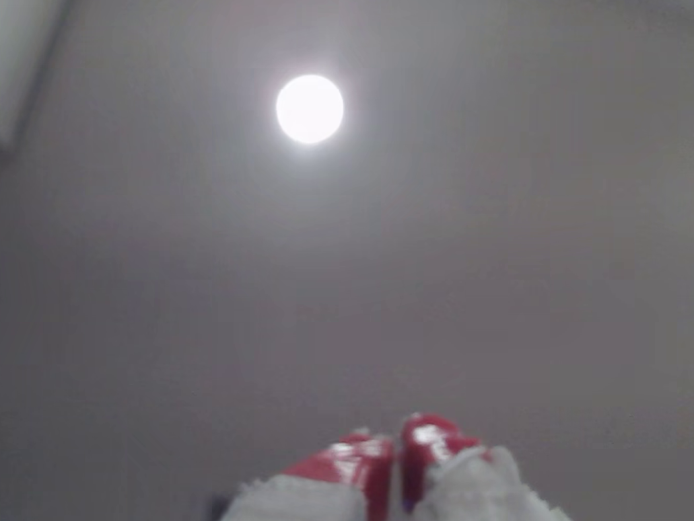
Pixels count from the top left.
Find the distance between the spot at (x=133, y=307) and the spot at (x=200, y=348). Answer in centimetres. Format: JSON
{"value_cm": 7.6}

how far the spot at (x=230, y=235) from the spot at (x=375, y=147)
Answer in centimetres. Format: JSON
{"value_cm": 16.5}

the depth at the spot at (x=591, y=174)? Answer in centimetres. Format: JSON
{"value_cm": 80.0}

Roughly how far is the spot at (x=591, y=174) from the spot at (x=10, y=386) in the actual scene? Answer in centimetres. Format: JSON
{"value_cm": 62.0}

What is the depth value of the spot at (x=42, y=385)? Answer in centimetres. Format: JSON
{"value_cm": 73.6}

Distance of the spot at (x=375, y=147) from the lens? Answer in centimetres. Format: JSON
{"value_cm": 79.1}

i need the depth for the spot at (x=230, y=235)
Answer in centimetres. Format: JSON
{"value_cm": 77.0}

